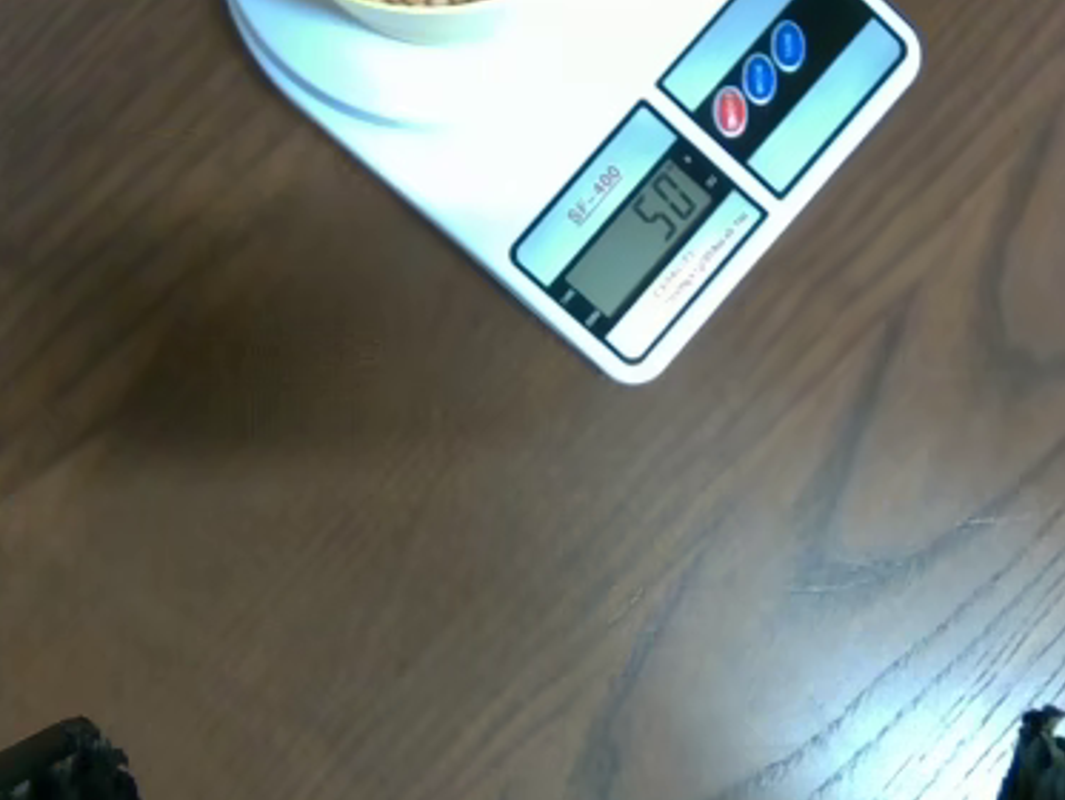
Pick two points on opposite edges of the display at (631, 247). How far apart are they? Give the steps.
Real size ≈ 5.1 cm
Opposite edges: (588, 297), (691, 179)
Size in pixels = √((691 − 588)² + (297 − 179)²) = 157 px
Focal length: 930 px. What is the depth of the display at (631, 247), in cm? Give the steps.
Distance = focal length × real size ÷ size in pixels = 930 × 5.1 ÷ 157 = 30.2 cm
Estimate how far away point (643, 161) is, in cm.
29.8
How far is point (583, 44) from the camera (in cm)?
29.4
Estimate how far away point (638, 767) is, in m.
0.31
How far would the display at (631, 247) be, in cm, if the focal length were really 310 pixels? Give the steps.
Distance = focal length × real size ÷ size in pixels = 310 × 5.1 ÷ 157 = 10.1 cm
